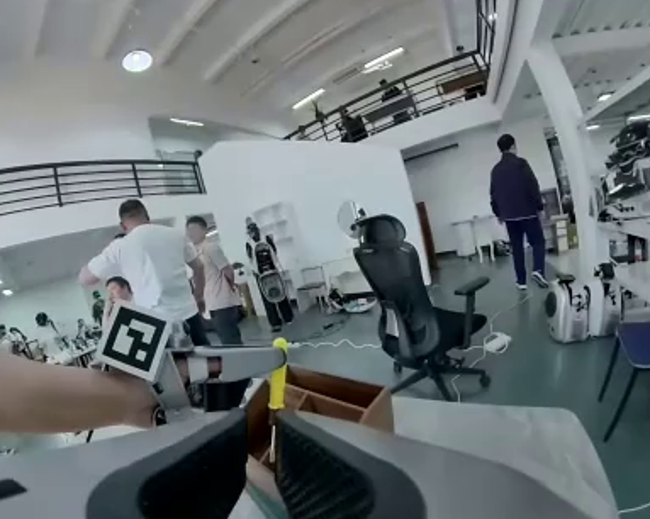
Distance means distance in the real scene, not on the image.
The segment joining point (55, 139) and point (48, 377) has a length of 5.4 meters.
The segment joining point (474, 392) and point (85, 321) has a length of 6.4 meters.
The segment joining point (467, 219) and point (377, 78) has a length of 4.5 meters.
